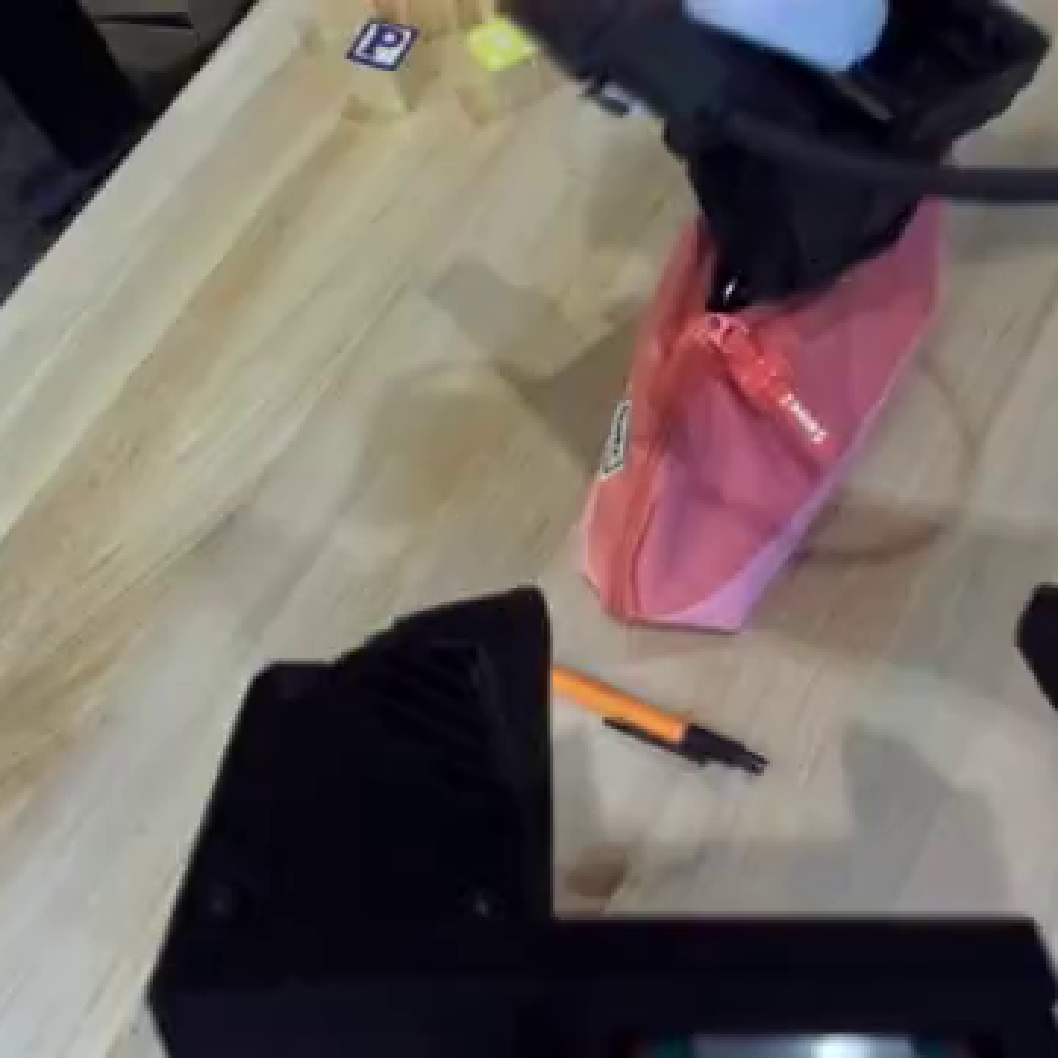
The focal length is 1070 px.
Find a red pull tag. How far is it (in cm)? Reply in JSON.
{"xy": [759, 365], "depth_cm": 38.4}
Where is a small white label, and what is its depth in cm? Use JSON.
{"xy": [615, 465], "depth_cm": 40.6}
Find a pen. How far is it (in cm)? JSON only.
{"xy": [706, 747], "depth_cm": 41.8}
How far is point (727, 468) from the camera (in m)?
0.387
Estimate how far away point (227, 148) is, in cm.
56.4
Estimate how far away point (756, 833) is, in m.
0.412
